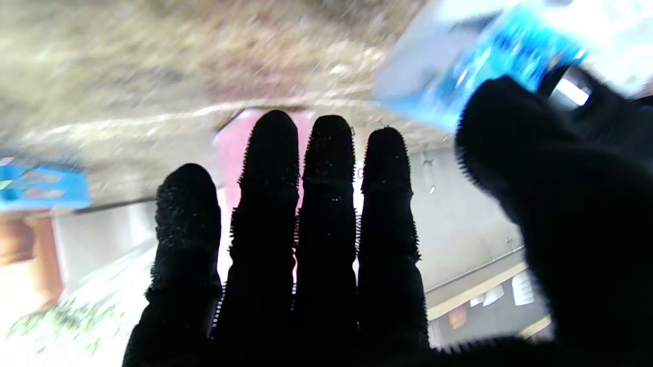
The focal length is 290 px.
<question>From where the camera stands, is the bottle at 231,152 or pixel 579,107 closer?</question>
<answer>Pixel 579,107 is nearer.</answer>
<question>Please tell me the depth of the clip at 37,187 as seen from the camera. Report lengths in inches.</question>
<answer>Looks like 7.3 in.</answer>
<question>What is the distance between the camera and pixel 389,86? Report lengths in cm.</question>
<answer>Depth: 18.5 cm.</answer>
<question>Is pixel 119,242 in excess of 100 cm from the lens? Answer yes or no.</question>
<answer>no</answer>
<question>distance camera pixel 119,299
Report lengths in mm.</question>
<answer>It's 528 mm away.</answer>
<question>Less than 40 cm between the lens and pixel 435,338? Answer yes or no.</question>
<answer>no</answer>
